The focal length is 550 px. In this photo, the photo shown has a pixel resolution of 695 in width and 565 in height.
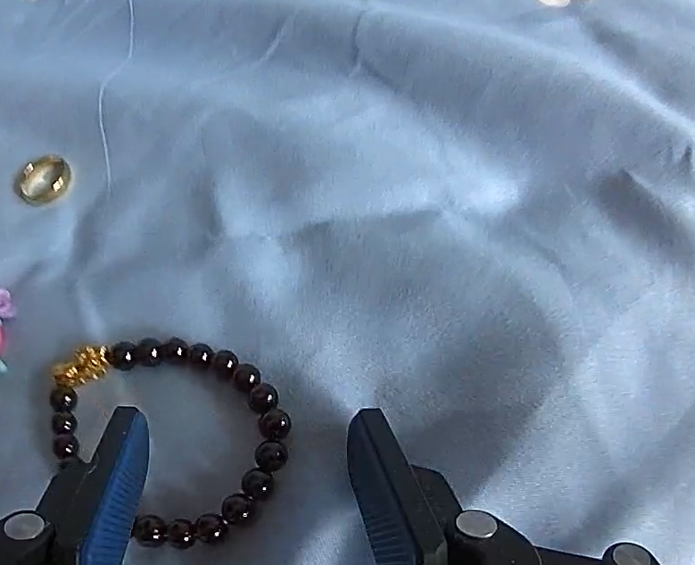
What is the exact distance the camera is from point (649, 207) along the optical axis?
148 millimetres

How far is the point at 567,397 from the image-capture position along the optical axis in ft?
0.391

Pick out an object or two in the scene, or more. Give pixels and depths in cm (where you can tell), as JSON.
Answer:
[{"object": "dark bead bracelet", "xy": [263, 409]}, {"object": "bedsheet", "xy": [410, 203], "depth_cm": 16.3}]

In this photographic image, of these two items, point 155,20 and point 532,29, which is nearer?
point 532,29

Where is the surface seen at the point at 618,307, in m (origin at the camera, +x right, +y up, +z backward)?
(0.072, -0.006, -0.132)

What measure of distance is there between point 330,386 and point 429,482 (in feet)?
0.145

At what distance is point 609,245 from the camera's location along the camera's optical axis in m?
0.145

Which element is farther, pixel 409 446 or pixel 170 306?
pixel 170 306

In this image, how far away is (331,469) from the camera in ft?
0.390

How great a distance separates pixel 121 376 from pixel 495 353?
0.100 metres

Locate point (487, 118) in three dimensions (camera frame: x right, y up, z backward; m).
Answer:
(0.048, 0.053, -0.172)

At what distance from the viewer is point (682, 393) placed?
0.116 meters

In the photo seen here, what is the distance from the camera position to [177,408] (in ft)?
0.448

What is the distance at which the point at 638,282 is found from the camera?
0.136 meters

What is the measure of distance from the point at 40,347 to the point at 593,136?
7.47 inches

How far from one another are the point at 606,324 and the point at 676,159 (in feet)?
0.217

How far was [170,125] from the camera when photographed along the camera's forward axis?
194 mm

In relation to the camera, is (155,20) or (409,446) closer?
(409,446)
